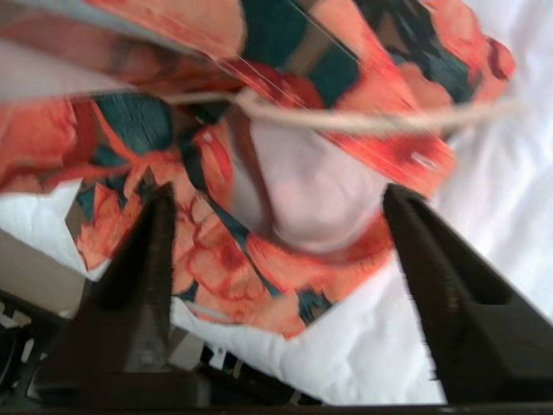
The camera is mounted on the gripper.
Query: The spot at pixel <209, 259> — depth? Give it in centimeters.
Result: 40.2
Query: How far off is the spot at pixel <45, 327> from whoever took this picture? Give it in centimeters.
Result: 49.7
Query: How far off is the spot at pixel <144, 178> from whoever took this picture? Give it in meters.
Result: 0.409
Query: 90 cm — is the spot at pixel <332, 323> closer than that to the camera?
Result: yep
